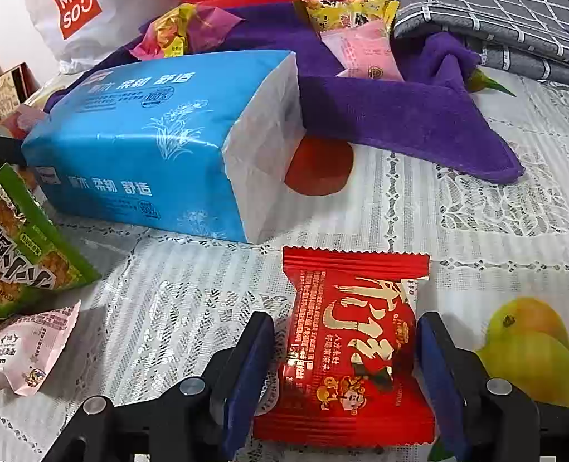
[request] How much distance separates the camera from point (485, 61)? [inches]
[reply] about 9.4in
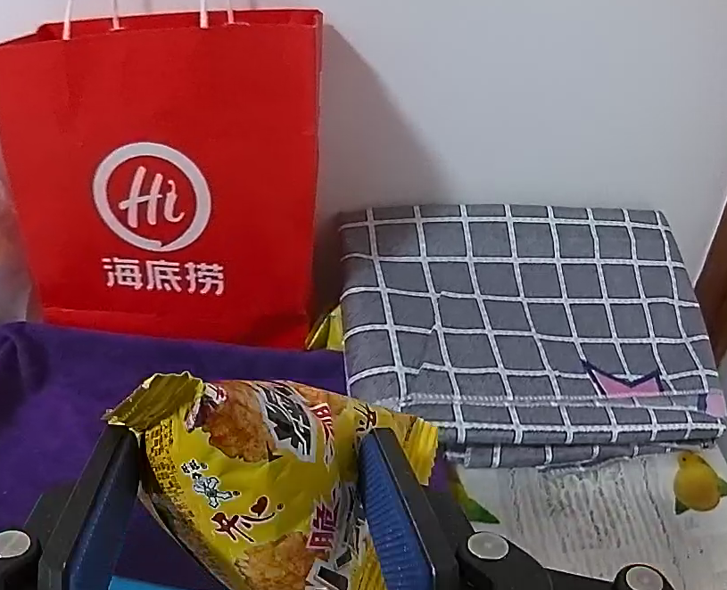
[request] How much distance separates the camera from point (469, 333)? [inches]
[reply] about 16.6in
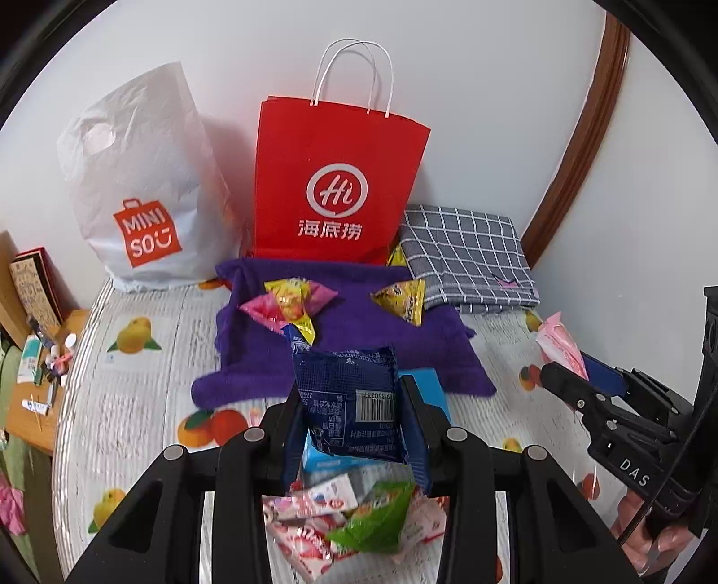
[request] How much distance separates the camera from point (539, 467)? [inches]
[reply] about 2.1in
